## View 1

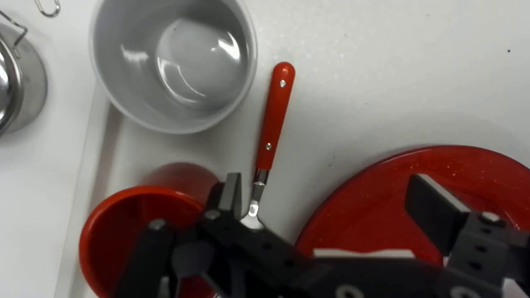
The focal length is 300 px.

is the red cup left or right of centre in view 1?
left
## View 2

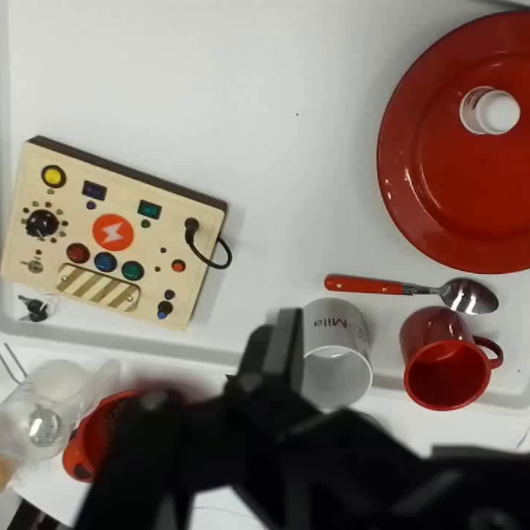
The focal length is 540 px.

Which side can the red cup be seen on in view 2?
right
